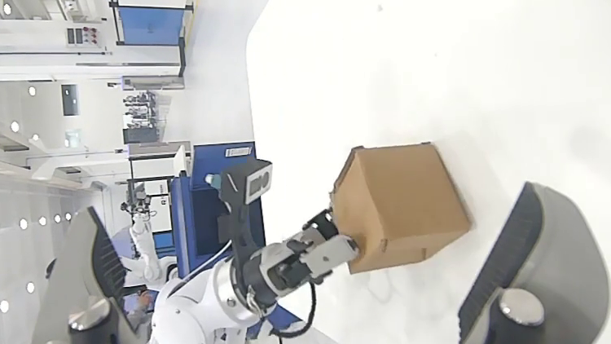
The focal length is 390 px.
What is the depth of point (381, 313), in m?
0.462
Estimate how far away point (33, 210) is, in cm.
627.2
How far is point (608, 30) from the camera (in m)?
0.223
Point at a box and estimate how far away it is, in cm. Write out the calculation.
Location: (393, 197)
Endpoints: (334, 221), (453, 184)
Size in the image = sqrt((453 - 334)^2 + (221 - 184)^2) = 125 px
Real size ≈ 11.1 cm
Depth = focal length * real size / size in the image = 390 * 11.1 / 125 = 34.6 cm
